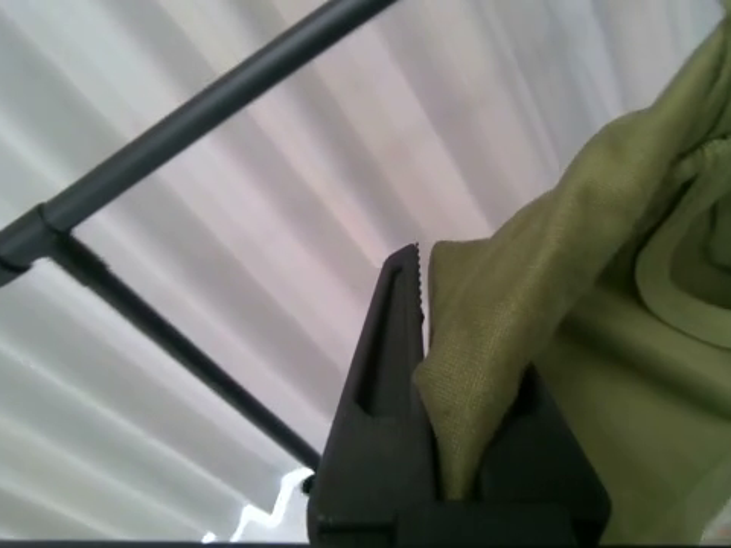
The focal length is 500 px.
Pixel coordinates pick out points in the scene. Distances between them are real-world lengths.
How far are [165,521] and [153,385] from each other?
1.678ft

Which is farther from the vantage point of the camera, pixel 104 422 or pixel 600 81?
pixel 104 422

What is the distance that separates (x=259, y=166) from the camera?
40.18 inches

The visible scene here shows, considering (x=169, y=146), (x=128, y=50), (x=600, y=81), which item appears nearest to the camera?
(x=169, y=146)

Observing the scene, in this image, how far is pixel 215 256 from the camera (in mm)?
1113

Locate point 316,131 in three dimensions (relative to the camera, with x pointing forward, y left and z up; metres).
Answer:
(0.999, 0.098, 0.288)

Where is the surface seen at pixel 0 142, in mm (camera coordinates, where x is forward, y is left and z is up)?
(922, 670, 242)

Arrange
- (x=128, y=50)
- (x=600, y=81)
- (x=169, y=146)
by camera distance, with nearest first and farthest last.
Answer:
(x=169, y=146), (x=128, y=50), (x=600, y=81)

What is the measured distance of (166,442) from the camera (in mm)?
1359

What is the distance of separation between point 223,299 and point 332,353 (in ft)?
1.091

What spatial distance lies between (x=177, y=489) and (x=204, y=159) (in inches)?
39.66

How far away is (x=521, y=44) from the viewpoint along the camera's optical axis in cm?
97.5

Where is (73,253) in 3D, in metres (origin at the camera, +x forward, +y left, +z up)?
(0.374, 0.218, 0.015)

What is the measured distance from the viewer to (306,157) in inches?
40.24

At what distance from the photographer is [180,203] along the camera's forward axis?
1.038 m

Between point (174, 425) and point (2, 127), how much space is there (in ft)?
2.710

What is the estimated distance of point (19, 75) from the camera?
2.863 feet

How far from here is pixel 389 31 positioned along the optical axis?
3.040 ft

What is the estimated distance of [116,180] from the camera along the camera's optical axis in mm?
346

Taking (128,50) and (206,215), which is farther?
(206,215)

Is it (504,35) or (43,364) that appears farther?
(43,364)

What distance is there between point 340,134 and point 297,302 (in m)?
0.427

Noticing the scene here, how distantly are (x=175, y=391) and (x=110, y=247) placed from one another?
450 mm
